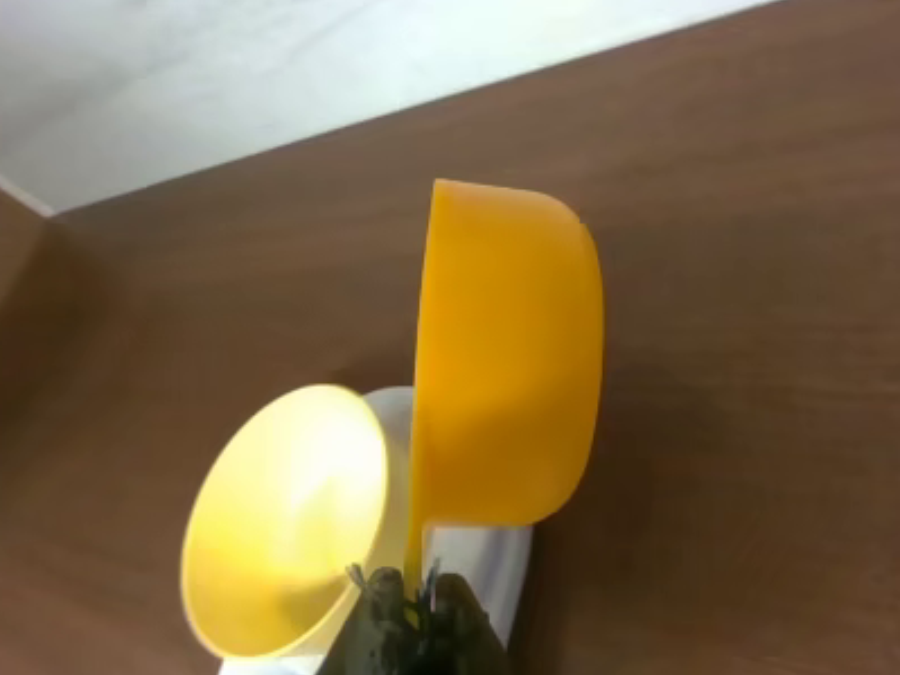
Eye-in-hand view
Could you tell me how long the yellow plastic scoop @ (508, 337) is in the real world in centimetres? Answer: 5
